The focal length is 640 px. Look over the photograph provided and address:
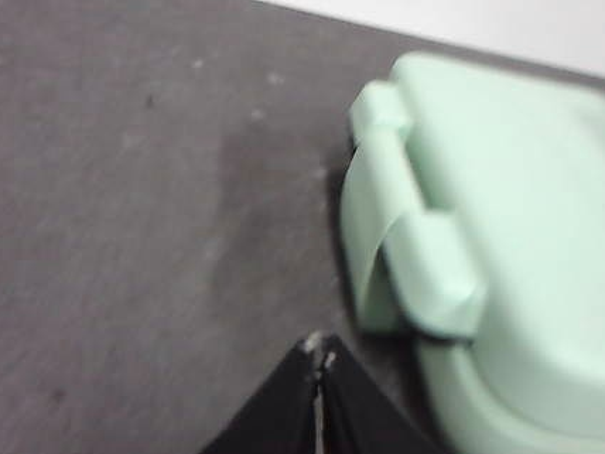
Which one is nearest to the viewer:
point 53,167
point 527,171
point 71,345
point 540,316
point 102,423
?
point 540,316

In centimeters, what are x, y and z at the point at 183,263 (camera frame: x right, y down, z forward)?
(-5.9, 1.8, 32.0)

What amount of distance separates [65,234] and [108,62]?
20.3cm

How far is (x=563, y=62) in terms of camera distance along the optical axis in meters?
0.748

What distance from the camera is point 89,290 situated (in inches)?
11.47

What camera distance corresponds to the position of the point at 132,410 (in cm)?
24.9

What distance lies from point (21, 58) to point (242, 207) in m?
0.204

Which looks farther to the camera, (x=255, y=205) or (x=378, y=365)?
(x=255, y=205)

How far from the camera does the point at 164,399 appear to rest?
0.256 metres

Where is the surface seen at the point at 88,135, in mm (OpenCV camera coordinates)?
(-130, -56, 391)

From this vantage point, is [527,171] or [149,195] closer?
[527,171]

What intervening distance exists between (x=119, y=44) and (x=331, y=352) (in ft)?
1.477

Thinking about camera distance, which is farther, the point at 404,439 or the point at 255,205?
the point at 255,205

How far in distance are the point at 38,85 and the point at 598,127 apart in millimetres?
349

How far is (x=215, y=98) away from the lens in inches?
18.60

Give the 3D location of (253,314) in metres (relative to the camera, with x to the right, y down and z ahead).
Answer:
(-0.023, 0.041, 0.305)

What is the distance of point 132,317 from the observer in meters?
0.285

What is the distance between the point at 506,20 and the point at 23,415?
65.0 cm

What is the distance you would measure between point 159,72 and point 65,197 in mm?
175

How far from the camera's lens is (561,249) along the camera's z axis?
0.821 feet

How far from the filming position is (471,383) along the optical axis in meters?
0.233

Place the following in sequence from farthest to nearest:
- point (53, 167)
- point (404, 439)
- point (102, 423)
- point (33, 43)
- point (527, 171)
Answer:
point (33, 43) → point (53, 167) → point (527, 171) → point (102, 423) → point (404, 439)

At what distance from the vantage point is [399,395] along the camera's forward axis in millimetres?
289
